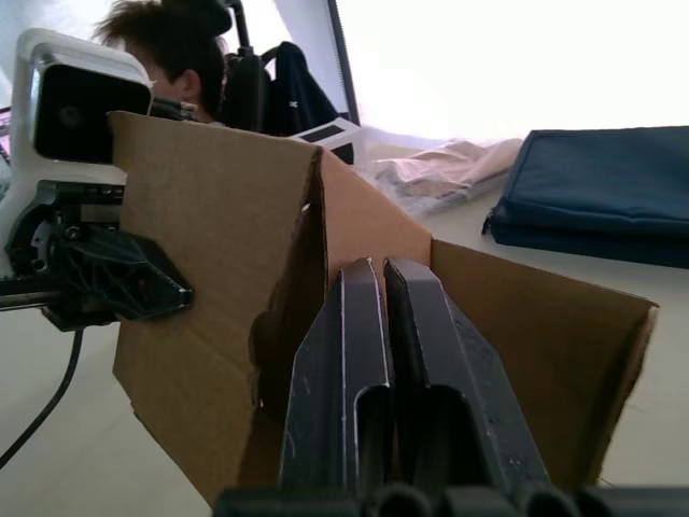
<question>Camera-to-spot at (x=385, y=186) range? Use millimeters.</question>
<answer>That's 607 millimetres.</answer>
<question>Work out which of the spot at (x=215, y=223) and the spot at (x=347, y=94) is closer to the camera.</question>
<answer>The spot at (x=215, y=223) is the nearer one.</answer>
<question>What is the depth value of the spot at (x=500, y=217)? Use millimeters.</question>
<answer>Maybe 460 millimetres.</answer>
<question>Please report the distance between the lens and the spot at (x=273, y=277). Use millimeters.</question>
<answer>The camera is 99 millimetres from the spot at (x=273, y=277).</answer>
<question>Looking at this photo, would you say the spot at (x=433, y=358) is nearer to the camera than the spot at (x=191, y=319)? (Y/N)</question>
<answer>Y.</answer>
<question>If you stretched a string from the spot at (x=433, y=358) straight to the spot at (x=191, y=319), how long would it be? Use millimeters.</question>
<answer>approx 86 millimetres</answer>
